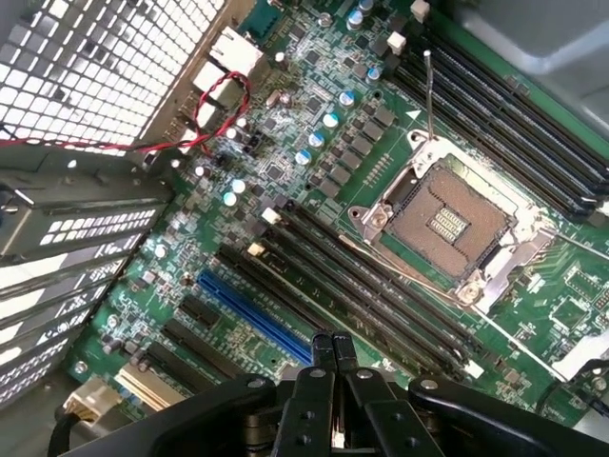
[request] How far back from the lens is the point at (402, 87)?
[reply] 21.0 cm
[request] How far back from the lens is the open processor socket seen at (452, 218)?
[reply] 22.0 cm
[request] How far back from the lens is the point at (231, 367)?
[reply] 24.0 cm
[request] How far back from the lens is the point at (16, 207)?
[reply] 12.4 cm
